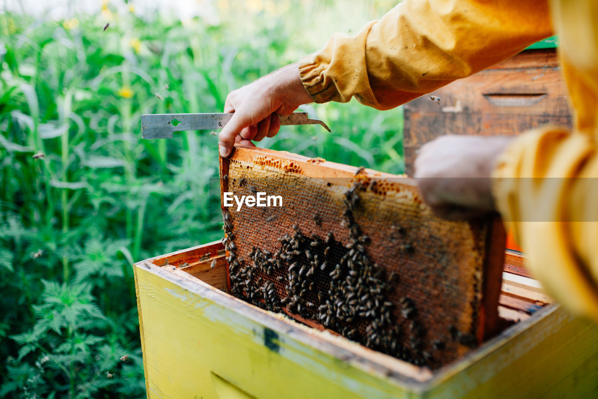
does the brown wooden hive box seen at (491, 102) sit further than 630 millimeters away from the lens yes
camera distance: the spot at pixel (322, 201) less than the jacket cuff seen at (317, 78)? yes
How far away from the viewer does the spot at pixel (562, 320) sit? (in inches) 24.6 inches
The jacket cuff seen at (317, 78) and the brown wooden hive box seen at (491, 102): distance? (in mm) 653 millimeters
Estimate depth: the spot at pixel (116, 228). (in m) 1.484 meters
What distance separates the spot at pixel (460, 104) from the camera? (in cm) 139.3 centimeters
